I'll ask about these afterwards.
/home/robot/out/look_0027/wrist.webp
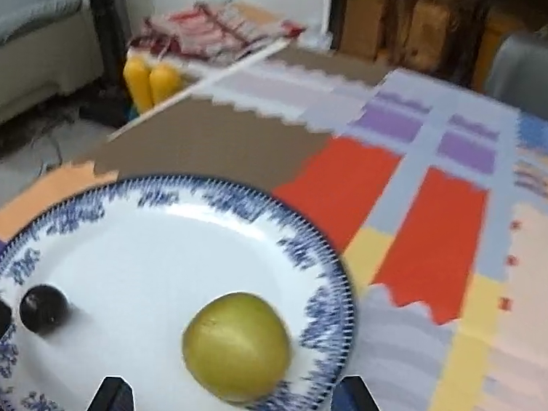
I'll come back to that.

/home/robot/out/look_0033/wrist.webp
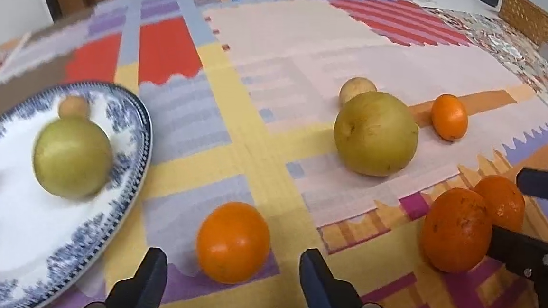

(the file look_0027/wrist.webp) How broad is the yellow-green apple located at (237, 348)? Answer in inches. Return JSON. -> {"answer_in": 1.9}
